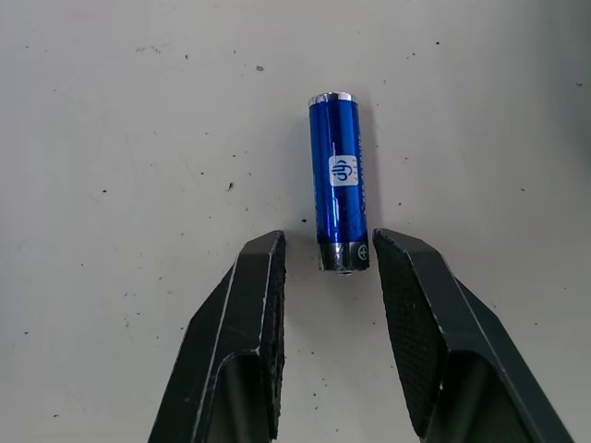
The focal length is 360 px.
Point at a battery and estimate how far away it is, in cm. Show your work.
Pixel: (339, 180)
Endpoints: (333, 92), (344, 273)
Size in pixels = sqrt((344 - 333)^2 + (273 - 92)^2) = 181 px
Physical size: about 4.9 cm
Distance = focal length * physical size / size in pixels = 360 * 4.9 / 181 = 9.7 cm
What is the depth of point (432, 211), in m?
0.101
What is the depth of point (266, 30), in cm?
10.3
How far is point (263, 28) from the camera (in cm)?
10.3
